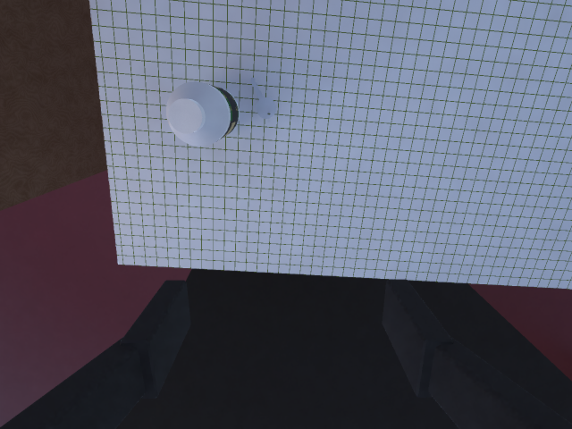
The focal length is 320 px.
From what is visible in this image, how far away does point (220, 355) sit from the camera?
0.690 m

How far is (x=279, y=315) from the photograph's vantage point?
83.4 cm

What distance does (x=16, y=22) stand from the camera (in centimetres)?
70.3

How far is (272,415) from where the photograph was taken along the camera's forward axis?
56.6 cm

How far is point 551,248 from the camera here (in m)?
0.504

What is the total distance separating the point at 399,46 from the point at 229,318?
69.4cm

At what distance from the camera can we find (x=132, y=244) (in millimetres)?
483

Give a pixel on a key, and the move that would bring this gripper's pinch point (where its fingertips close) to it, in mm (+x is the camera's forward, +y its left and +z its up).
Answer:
(264, 103), offset (302, 29, 180)

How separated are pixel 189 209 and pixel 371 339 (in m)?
0.566

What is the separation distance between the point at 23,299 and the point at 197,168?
163.3cm

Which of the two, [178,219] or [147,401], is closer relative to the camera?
[178,219]

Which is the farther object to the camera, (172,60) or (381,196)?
(381,196)

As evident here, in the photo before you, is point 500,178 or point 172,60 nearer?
point 172,60

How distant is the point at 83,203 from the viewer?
1.369 meters

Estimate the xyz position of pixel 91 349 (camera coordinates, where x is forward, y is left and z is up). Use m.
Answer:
(1.625, 1.002, -0.698)

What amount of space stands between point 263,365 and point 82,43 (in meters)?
1.039

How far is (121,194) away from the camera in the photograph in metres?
0.456

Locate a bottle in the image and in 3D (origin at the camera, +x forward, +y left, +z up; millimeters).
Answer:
[206, 114], at (299, 76, 94)

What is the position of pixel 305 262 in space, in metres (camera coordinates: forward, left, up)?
(0.500, -0.031, -0.076)
